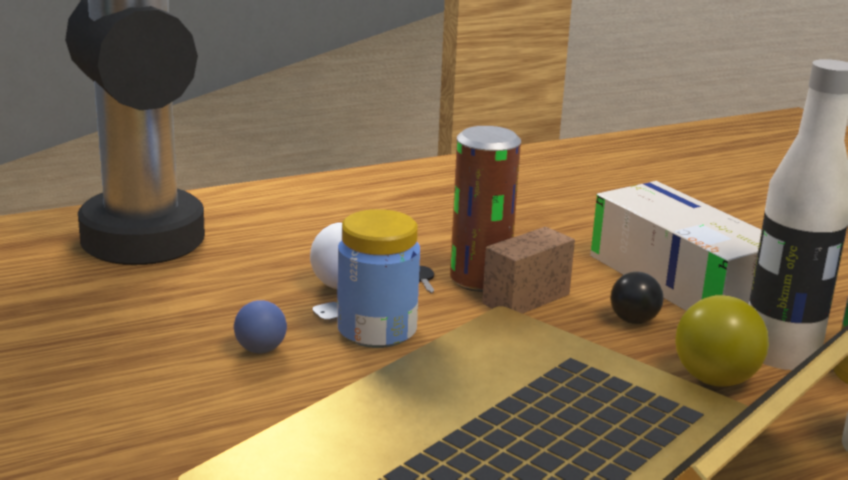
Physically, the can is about 5.5 in in length.
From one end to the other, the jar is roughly 4.2 in.
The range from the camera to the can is 37.0 in.
